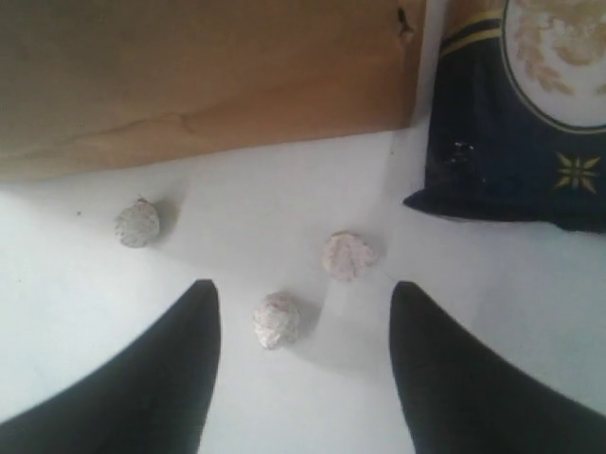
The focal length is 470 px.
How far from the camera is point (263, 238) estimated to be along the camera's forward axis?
18.6cm

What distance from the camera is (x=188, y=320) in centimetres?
10.2

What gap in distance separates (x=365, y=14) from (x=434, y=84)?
7.9 cm

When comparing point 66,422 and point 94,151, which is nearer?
point 66,422

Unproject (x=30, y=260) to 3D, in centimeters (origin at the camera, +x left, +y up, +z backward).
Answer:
(11.7, -2.3, -20.4)

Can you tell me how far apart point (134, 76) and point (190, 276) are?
0.10 meters

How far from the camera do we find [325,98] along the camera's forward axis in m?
0.14

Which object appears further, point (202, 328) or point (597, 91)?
point (597, 91)

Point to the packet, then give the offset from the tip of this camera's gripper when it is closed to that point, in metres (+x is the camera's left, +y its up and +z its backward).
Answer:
(516,123), offset (-0.068, 0.061, -0.031)

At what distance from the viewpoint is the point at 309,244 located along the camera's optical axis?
0.596 feet

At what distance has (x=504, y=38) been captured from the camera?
0.516 ft

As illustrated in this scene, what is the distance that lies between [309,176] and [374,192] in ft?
0.09

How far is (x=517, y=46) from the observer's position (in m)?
0.15

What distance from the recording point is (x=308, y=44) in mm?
111

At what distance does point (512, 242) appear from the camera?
16.7 cm

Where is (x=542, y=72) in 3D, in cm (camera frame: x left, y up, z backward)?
(-7.7, 4.3, -15.1)

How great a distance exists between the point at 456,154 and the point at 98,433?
0.440ft

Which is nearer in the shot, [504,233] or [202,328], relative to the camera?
[202,328]
